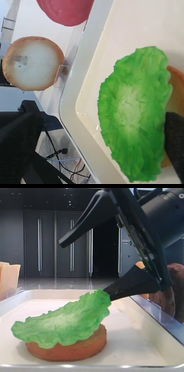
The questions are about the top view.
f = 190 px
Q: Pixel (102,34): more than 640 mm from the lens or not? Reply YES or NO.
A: NO
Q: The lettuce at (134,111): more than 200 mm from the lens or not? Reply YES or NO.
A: NO
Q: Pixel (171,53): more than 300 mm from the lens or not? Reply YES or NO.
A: NO
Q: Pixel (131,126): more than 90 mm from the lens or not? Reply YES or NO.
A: YES
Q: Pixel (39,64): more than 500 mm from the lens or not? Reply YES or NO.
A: NO
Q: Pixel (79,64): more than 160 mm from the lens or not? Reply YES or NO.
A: YES
